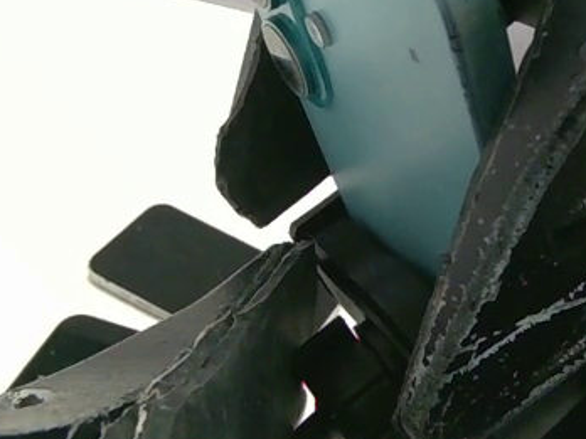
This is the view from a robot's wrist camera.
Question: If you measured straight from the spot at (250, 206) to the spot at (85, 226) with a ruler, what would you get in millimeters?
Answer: 381mm

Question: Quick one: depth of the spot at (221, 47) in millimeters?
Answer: 674mm

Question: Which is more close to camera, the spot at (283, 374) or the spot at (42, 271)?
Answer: The spot at (283, 374)

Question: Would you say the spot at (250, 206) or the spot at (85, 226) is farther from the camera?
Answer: The spot at (85, 226)

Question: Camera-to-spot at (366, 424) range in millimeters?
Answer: 129mm

